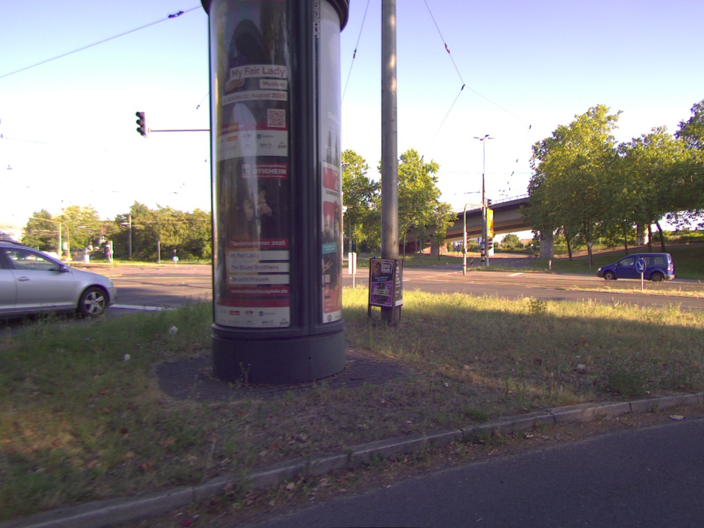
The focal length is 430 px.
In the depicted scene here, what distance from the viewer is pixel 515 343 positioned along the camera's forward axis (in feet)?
21.5

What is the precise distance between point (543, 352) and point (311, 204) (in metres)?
3.82

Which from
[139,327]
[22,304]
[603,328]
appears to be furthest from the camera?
[22,304]

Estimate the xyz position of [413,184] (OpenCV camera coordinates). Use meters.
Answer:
(9.04, -11.14, 62.76)

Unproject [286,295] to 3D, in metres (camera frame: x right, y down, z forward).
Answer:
(-0.67, 0.31, 4.52)

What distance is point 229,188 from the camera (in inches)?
179

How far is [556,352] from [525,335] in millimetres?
1153

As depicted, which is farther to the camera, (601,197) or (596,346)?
(601,197)

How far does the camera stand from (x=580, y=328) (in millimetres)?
7372

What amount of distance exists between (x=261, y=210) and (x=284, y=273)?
26.0 inches

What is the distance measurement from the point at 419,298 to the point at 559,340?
4.55 metres

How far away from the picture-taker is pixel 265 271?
4500 millimetres

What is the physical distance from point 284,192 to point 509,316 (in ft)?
19.9

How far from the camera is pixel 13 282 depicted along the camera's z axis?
794cm

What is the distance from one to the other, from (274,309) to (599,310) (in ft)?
27.3

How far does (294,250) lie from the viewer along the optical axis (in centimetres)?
452

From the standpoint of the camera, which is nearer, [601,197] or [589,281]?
[589,281]

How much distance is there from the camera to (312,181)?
4712 millimetres

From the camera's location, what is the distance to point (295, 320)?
178 inches

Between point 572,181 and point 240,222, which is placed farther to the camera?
point 572,181

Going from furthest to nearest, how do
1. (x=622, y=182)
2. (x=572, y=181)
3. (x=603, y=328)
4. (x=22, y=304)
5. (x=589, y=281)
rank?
(x=572, y=181) → (x=622, y=182) → (x=589, y=281) → (x=22, y=304) → (x=603, y=328)

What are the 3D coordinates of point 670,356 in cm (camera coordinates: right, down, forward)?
(445, 125, 576)

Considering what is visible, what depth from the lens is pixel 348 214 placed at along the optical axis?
71165mm
